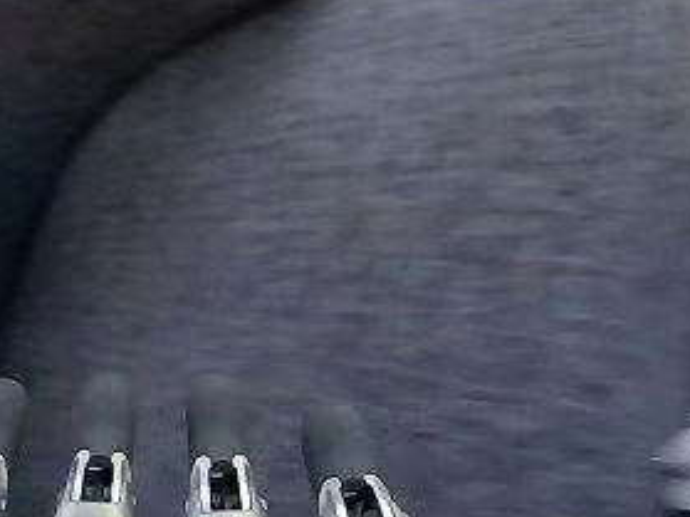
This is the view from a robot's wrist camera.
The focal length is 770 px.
distance from the spot at pixel (x=391, y=162) to the chair seat @ (x=438, y=191)?
[A] 3.8 cm
[B] 2.0 cm
Answer: A
Taking depth into account, what's the distance between the spot at pixel (x=327, y=231) and the spot at pixel (x=550, y=6)?
[A] 32.9 cm
[B] 7.3 cm
[C] 70.0 cm
[D] 15.4 cm
Answer: D
What is the true 3D distance from the spot at pixel (x=500, y=137) to the spot at pixel (x=278, y=75)?
[A] 28.7 cm
[B] 18.2 cm
[C] 45.3 cm
Answer: B
Which one is less deep in the scene, the spot at pixel (x=391, y=162) or the spot at pixel (x=671, y=253)?
[A] the spot at pixel (x=391, y=162)
[B] the spot at pixel (x=671, y=253)
Answer: B
Estimate how far the spot at pixel (x=515, y=248) lies from the spot at pixel (x=671, y=253) in the physical scene.
[A] 9.0 cm
[B] 2.2 cm
[C] 3.5 cm
[D] 5.6 cm
Answer: D
How far is the chair seat @ (x=438, y=191) from where the picture was taken?
[A] 21.3 cm
[B] 41.7 cm
[C] 10.9 cm
Answer: B
How far away from the viewer does the spot at pixel (x=500, y=137) sit?
[A] 59.2 cm
[B] 19.6 cm
[C] 41.0 cm
[D] 28.4 cm
Answer: C
